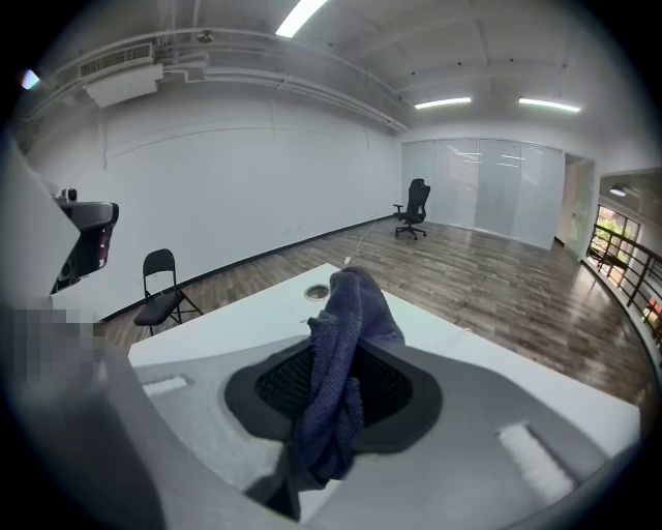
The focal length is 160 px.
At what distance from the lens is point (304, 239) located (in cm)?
299.2

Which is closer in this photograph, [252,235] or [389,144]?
[252,235]

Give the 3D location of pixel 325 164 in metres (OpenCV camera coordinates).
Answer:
(-0.199, -1.913, 2.735)

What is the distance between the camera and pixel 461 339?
204 mm

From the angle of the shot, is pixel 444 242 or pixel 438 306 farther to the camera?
pixel 444 242

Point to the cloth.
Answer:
(348, 320)

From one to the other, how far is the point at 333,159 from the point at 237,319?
10.946 feet

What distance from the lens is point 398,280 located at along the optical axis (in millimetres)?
1650

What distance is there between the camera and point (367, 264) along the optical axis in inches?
80.29

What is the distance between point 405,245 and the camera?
247.8 cm

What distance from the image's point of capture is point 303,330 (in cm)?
26.8

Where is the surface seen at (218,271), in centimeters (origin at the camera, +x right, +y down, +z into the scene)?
(-187.9, 14.5, 217.3)

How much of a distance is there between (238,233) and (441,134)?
5.031 meters

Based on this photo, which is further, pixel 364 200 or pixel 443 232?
pixel 364 200

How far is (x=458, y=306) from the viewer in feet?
3.823

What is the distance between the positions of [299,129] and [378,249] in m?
2.505

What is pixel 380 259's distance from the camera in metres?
2.140

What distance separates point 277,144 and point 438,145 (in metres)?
3.795
